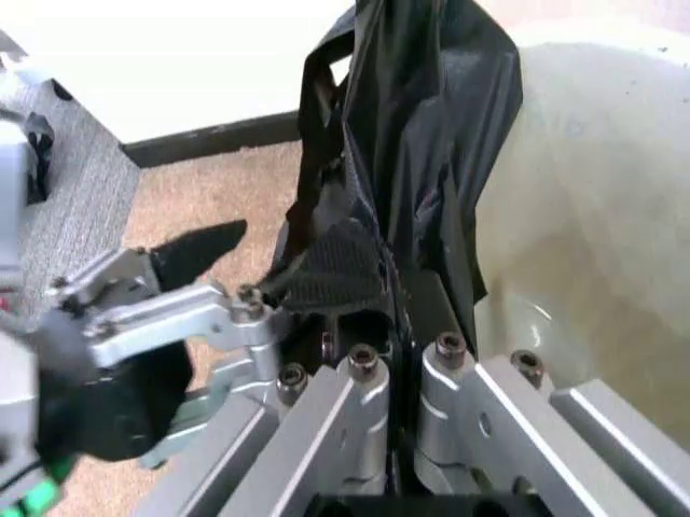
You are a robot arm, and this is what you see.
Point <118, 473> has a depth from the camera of 0.539 meters.
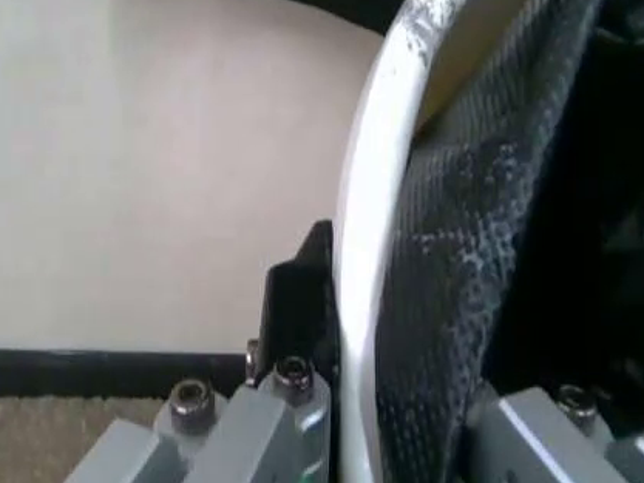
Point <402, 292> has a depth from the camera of 0.098 meters.
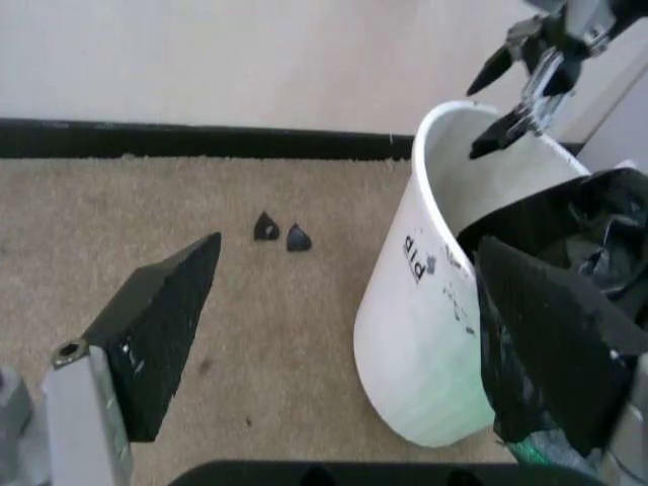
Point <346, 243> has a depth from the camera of 0.615 meters.
